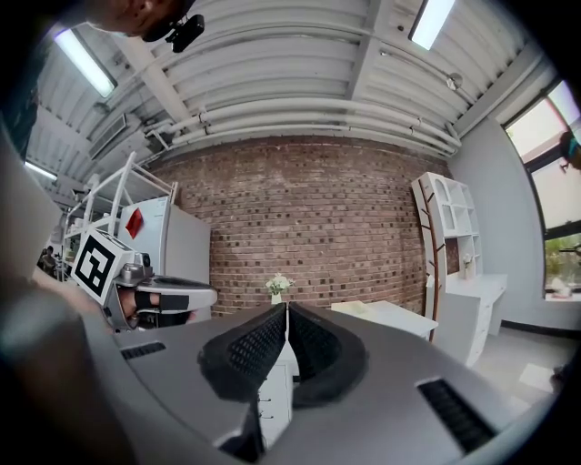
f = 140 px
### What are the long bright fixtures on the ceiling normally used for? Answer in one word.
Lighting

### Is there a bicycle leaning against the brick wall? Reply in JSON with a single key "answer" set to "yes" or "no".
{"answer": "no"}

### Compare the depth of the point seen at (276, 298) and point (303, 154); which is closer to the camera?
It's the point seen at (276, 298).

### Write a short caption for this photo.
Gripper view of a brick-walled room

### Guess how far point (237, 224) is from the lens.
Point (237, 224) sits about 118.4 cm away.

